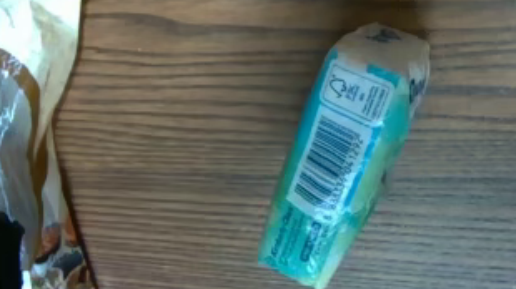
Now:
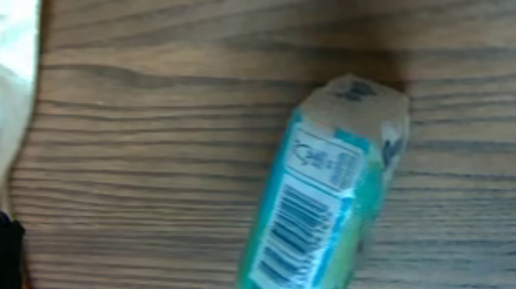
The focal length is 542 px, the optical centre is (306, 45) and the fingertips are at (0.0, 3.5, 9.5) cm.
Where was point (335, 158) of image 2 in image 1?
[367, 91]
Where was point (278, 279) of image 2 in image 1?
[313, 200]
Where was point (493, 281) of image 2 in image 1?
[503, 215]
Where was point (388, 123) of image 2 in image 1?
[414, 63]
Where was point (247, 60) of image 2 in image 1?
[279, 10]
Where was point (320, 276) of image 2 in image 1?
[350, 197]
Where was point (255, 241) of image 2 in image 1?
[292, 167]
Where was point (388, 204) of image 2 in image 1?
[408, 144]
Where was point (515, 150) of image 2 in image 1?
out of view
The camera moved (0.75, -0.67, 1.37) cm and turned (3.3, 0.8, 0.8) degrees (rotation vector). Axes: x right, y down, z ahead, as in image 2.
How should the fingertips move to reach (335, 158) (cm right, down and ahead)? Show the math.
Match in image 1: (367, 91)
Lens distortion: small
With the camera's turn undone = (367, 91) rotated by (-3.3, -0.8, -0.8) degrees = (361, 122)
Parallax in y = 122 - 158 = -36 px
Pixels from centre = 122 - 45 = 77 px
Depth = (focal length × move down - pixels from centre × move ahead) / parallax = (542 × (-0.67) - 77 × 1.37) / (-36) = (-363.14 - 105.49) / (-36) = -468.63 / (-36) = 13.0 cm
Right of the camera = (x - centre x) × depth / focal length = (335 - 306) × 13.0 / 542 = 0.7 cm
Down from the camera = (y - centre y) × depth / focal length = (158 - 45) × 13.0 / 542 = 2.7 cm
From the fingertips = (right, down, depth) - fingertips = (0.7, 2.7, 13.0) - (0.0, 3.5, 9.5) = (0.7, -0.8, 3.5) cm
If I closed now, would that point be between the fingertips? no
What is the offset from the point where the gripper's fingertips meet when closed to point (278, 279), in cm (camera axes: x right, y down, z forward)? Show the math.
Match in image 1: (313, 200)
Lens distortion: small
With the camera's turn undone = (313, 200) rotated by (-3.3, -0.8, -0.8) degrees = (308, 234)
Parallax in y = 234 - 279 = -45 px
Pixels from centre = 234 - 45 = 189 px
Depth = (focal length × move down - pixels from centre × move ahead) / parallax = (542 × (-0.67) - 189 × 1.37) / (-45) = (-363.14 - 258.93) / (-45) = -622.07 / (-45) = 13.8 cm
Right of the camera = (x - centre x) × depth / focal length = (278 - 306) × 13.8 / 542 = -0.7 cm
Down from the camera = (y - centre y) × depth / focal length = (279 - 45) × 13.8 / 542 = 6.0 cm
From the fingertips = (right, down, depth) - fingertips = (-0.7, 6.0, 13.8) - (0.0, 3.5, 9.5) = (-0.7, 2.5, 4.3) cm
If I closed now, would that point be between the fingertips? no
